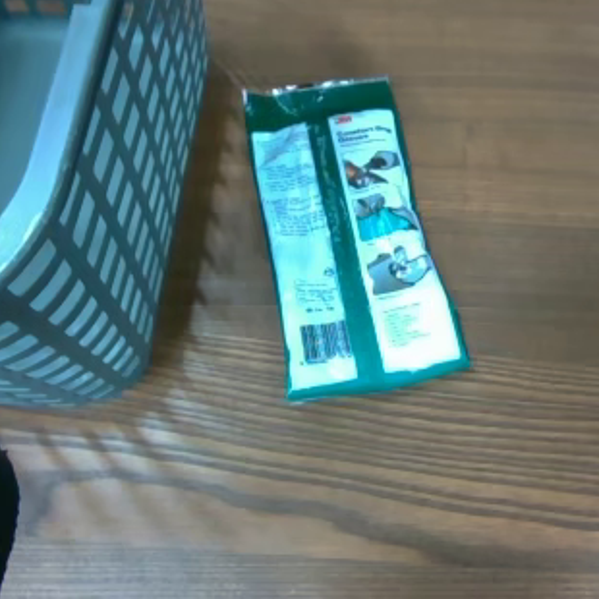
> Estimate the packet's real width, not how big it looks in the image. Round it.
about 12 cm
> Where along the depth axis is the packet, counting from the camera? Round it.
about 48 cm
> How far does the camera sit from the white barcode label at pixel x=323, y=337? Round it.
about 47 cm
